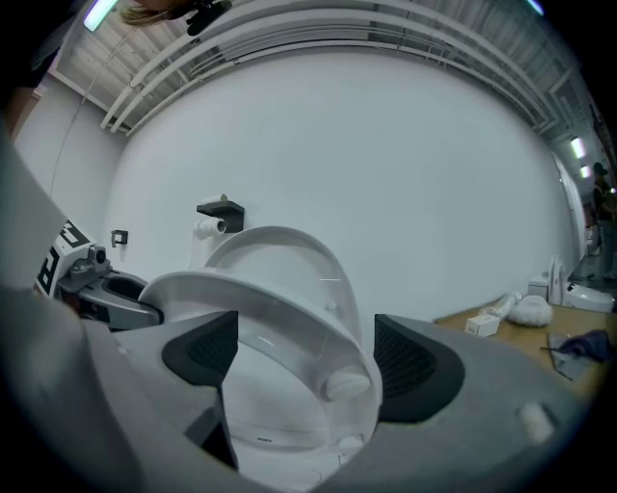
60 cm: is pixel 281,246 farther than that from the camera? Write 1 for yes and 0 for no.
0
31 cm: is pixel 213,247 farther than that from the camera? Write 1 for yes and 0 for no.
1
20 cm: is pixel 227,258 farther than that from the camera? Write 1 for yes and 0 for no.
1
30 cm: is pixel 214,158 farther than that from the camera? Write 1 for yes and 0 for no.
1
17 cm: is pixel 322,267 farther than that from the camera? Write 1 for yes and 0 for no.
1
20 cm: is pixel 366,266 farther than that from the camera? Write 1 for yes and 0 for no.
1
